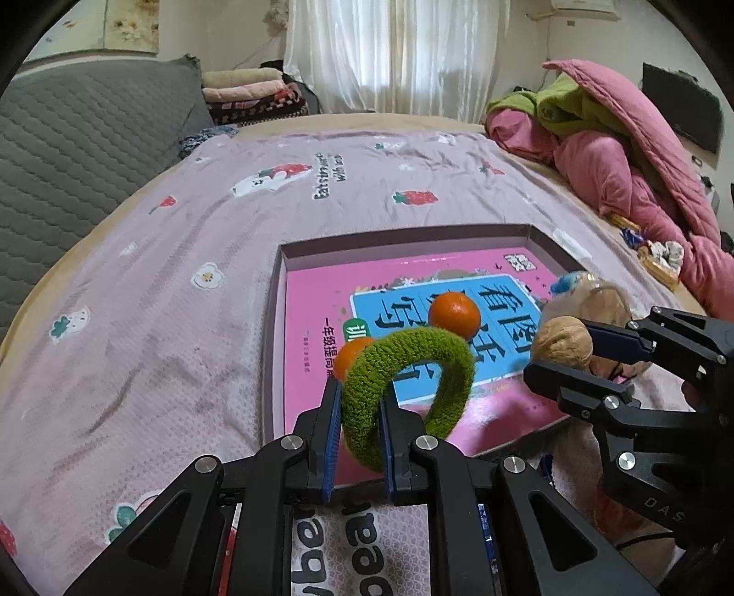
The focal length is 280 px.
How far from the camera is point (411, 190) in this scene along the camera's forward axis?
431 millimetres

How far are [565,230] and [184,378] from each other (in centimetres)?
53.3

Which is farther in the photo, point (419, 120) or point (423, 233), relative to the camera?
point (419, 120)

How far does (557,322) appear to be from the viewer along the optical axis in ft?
0.384

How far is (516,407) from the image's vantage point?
16.2cm

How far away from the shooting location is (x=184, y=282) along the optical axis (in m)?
0.255

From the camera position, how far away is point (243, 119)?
134.0 cm

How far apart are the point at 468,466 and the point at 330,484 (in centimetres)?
4.1

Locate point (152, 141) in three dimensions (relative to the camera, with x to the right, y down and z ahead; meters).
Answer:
(-0.779, -0.642, 0.685)

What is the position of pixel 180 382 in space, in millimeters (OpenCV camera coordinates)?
(-143, 53, 184)

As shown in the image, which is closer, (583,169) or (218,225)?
(218,225)

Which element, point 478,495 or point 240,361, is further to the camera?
point 240,361

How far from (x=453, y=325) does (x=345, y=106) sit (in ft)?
8.721

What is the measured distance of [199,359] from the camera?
0.199 m

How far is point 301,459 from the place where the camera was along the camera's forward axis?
76mm

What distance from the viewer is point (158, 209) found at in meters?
0.409

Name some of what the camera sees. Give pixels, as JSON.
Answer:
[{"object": "green hair tie", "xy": [408, 394]}]

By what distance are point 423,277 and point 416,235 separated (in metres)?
0.053
